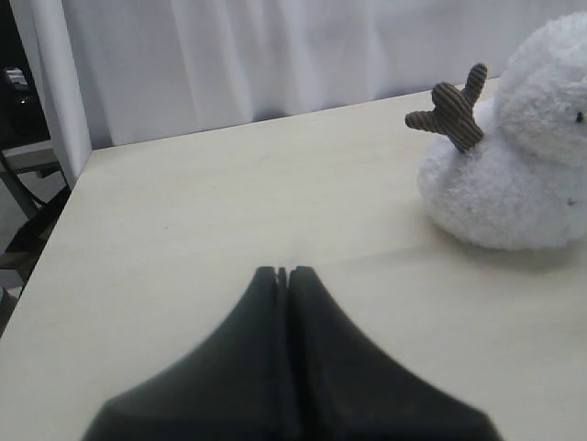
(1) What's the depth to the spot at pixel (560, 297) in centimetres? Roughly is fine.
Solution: 34
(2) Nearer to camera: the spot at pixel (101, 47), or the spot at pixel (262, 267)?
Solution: spot at pixel (262, 267)
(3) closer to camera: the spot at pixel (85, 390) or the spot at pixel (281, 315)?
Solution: spot at pixel (281, 315)
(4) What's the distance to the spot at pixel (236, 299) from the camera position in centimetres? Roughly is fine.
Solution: 38
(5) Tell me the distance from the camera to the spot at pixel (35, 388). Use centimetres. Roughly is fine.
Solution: 33
